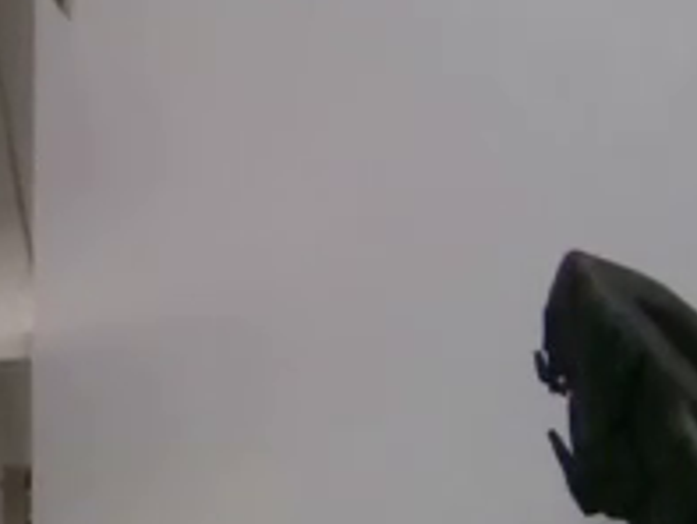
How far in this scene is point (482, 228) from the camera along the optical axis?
7.21 inches

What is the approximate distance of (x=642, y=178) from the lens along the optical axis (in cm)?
15.3

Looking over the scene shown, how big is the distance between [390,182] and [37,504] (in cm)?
46.2

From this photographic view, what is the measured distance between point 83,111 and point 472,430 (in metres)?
0.215

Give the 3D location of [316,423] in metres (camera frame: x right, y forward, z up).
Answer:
(-0.008, 0.252, -0.035)

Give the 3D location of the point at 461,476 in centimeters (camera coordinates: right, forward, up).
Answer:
(1.7, 20.2, -3.6)

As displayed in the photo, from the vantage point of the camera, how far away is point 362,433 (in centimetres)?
23.3

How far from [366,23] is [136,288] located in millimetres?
170

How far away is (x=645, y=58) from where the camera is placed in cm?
15.1

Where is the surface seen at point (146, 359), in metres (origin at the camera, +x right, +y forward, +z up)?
(-0.064, 0.359, -0.031)

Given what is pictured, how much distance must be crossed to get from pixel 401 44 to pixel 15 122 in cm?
39.0

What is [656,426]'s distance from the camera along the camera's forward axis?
11.0 centimetres

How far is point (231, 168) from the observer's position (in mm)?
267

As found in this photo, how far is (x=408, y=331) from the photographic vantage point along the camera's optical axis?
8.21 inches

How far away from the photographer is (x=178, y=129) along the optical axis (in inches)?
11.60

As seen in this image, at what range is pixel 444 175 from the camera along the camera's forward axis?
190 millimetres

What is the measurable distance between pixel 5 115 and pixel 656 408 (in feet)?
1.742
